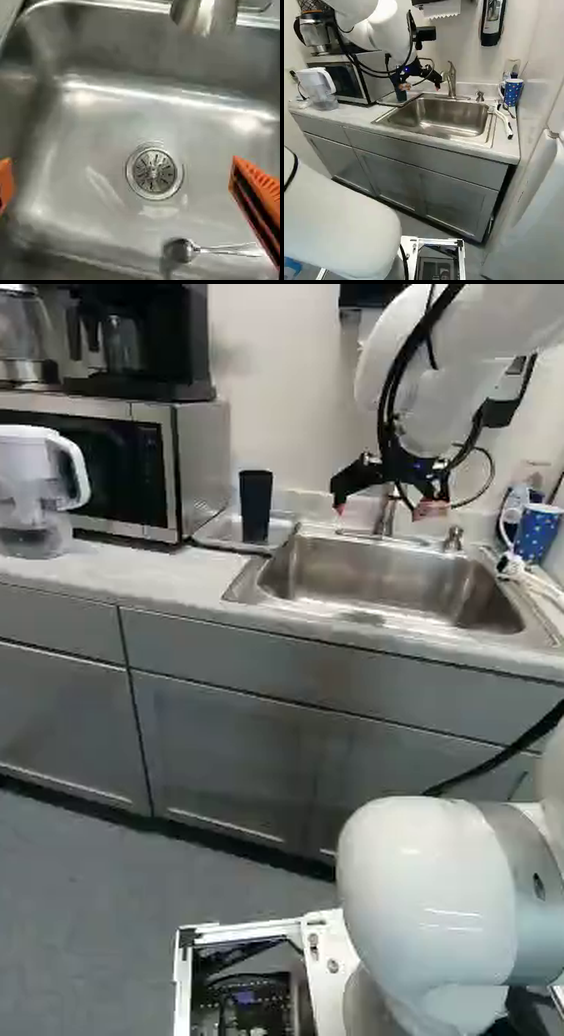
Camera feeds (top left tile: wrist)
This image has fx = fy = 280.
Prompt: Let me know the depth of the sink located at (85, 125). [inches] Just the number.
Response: 22.9

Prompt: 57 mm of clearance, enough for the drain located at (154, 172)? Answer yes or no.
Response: No

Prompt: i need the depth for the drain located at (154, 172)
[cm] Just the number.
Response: 54.7

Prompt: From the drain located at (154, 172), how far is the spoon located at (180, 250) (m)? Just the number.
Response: 0.142

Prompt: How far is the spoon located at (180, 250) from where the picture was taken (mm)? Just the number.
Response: 487

